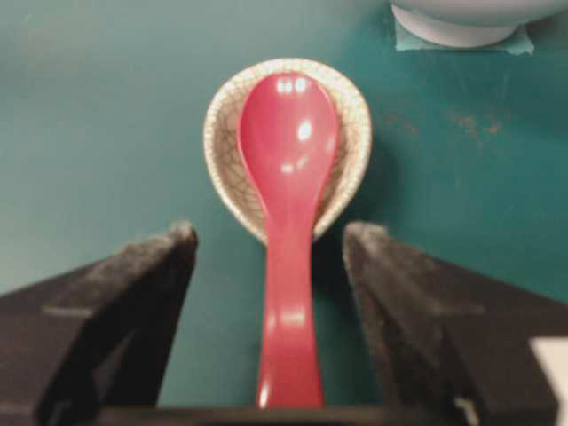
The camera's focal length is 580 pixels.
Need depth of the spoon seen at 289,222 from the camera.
Around 20.9 cm
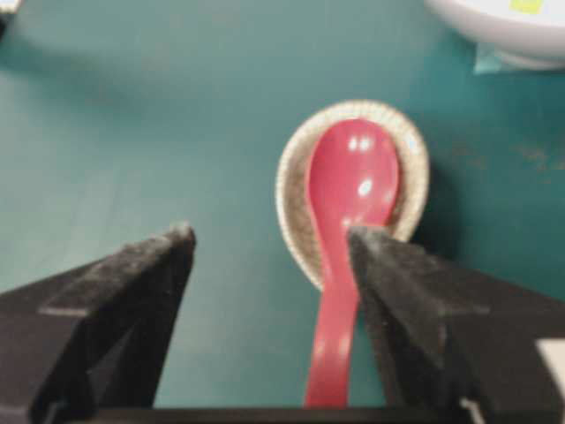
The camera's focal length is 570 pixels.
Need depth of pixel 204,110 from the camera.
Around 32.6 cm
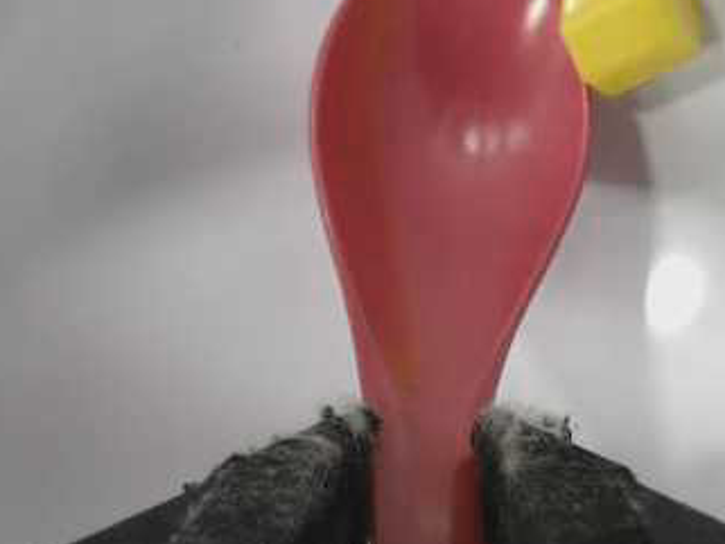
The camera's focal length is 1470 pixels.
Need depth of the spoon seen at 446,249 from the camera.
Around 17.3 cm
